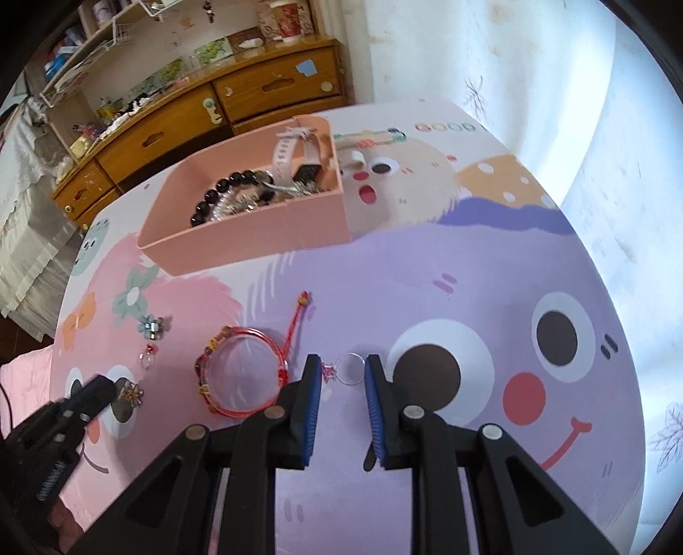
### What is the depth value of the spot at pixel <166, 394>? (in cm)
15.3 centimeters.

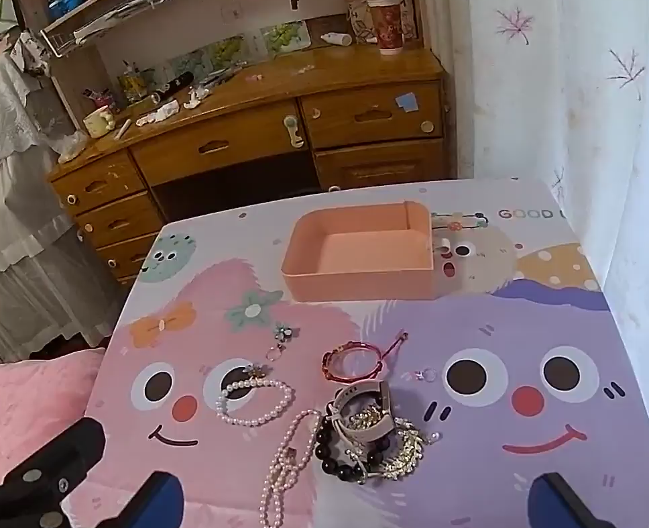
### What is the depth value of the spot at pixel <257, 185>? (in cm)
138.3 centimeters.

